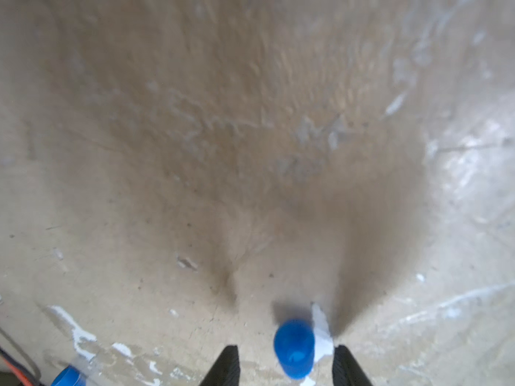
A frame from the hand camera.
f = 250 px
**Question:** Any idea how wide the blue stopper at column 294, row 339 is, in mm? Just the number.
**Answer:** 16

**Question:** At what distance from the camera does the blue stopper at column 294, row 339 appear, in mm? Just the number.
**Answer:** 96

